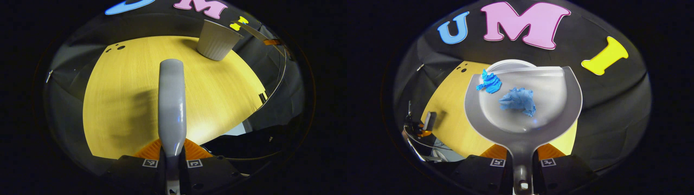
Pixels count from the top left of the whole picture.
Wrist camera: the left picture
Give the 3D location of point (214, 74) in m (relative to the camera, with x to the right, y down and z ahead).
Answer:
(0.188, -0.132, 0.352)

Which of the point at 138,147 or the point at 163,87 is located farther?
the point at 138,147

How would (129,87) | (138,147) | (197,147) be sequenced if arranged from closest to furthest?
(197,147), (138,147), (129,87)

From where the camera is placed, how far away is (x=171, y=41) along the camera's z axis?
44.2 cm

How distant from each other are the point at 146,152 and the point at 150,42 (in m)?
0.569

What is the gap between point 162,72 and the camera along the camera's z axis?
12.3 cm

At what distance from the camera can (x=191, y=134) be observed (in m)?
0.228

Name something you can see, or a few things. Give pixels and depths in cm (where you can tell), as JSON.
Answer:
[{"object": "dustpan", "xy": [250, 30]}, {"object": "grey broom handle", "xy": [171, 102], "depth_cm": 11.0}, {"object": "cable", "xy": [284, 73]}, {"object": "yellow table", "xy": [122, 95], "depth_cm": 25.1}, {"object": "ribbed white bin", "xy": [217, 42], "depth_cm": 28.8}]

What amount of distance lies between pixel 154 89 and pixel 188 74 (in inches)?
5.86

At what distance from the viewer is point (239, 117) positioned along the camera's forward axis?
0.274 metres

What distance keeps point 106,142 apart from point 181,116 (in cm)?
25.7

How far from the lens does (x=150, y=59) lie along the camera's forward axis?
33.8 cm

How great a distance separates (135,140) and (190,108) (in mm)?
195

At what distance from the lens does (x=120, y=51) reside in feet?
1.143

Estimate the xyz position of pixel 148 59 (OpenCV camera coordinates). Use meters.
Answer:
(-0.107, -0.196, 0.335)

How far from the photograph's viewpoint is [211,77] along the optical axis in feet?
1.110

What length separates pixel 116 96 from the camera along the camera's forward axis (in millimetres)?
245

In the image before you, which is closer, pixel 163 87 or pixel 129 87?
pixel 163 87
